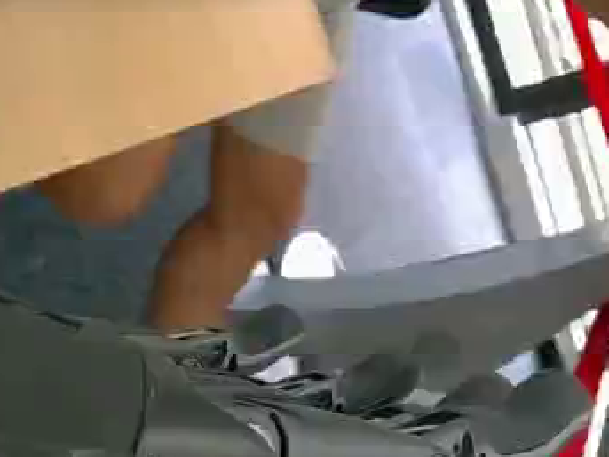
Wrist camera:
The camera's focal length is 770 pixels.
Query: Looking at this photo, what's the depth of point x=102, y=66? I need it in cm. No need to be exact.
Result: 51 cm
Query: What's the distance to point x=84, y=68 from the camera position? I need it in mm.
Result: 500 mm
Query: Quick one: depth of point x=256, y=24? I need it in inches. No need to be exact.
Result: 27 in
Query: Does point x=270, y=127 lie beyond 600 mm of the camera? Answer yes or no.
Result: yes
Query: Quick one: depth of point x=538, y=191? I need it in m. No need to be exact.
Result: 3.73 m
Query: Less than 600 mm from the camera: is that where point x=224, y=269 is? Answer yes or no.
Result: no
